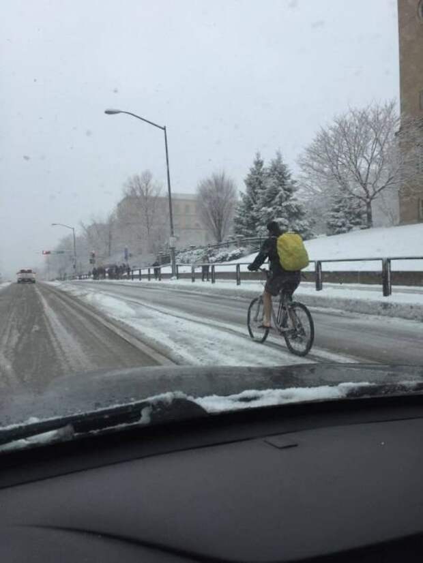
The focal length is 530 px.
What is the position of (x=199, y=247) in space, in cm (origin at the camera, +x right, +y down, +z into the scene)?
(-112, -324, 4956)

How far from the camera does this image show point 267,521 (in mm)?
1508

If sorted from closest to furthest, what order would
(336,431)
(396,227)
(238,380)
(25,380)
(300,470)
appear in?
(300,470)
(336,431)
(238,380)
(25,380)
(396,227)

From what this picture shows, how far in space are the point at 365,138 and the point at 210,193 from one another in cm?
2401

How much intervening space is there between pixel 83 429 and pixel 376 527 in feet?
3.50

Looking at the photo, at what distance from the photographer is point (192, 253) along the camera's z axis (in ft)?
162

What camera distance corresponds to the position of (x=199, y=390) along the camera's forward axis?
8.14ft

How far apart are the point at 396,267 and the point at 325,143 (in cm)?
2151

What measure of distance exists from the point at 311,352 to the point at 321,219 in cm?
4562

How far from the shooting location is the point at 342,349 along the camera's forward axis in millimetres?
7238

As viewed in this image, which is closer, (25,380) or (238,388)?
(238,388)

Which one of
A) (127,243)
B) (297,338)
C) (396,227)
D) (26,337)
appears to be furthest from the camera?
(127,243)

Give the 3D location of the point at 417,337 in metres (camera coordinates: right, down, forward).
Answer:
(3.24, 0.88, 8.31)

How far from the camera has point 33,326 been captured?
10.9 metres

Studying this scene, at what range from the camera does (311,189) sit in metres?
41.1

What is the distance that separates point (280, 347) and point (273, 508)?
6035mm

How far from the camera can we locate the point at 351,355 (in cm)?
677

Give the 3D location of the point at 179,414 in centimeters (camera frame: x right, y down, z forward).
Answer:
(-13, 54, 213)

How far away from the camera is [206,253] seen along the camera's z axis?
45.5 metres

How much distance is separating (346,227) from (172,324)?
34.6 meters

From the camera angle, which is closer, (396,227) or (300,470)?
(300,470)

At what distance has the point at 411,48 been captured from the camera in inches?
1380
